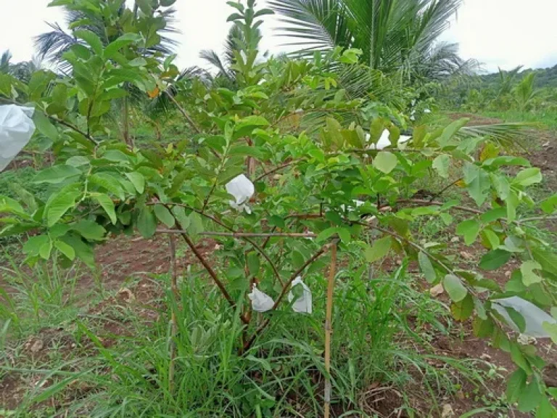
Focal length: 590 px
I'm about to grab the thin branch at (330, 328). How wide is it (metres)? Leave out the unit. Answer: 0.02
